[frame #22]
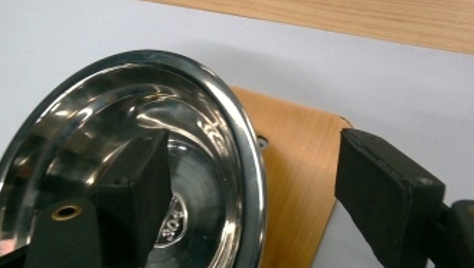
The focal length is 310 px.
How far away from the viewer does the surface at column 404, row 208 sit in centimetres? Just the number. 6.7
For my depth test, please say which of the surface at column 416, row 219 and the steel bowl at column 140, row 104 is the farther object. steel bowl at column 140, row 104
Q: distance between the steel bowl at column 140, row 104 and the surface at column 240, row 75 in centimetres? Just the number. 5.7
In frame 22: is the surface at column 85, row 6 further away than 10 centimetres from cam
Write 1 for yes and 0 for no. 1
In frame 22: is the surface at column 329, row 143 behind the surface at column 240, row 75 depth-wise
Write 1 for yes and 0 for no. 0
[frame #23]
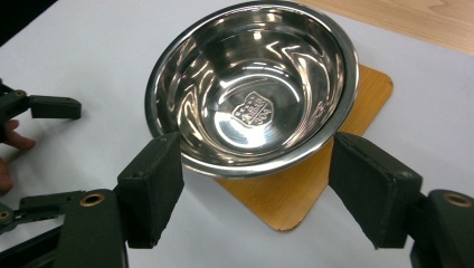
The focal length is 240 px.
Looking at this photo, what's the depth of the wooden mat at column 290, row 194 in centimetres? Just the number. 16.2
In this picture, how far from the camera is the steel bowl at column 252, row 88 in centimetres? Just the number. 19.9
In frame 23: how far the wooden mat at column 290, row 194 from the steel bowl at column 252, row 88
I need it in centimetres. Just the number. 8.9
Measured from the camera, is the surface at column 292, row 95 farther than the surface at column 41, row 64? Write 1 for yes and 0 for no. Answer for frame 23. 0
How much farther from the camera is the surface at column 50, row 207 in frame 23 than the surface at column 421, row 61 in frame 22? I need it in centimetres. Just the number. 3.3
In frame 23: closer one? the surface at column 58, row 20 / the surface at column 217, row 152 surface at column 217, row 152
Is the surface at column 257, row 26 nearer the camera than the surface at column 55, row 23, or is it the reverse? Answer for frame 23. surface at column 257, row 26
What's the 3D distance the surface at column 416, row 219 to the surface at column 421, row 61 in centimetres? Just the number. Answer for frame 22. 10.2
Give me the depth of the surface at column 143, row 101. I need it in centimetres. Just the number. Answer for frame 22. 15.5
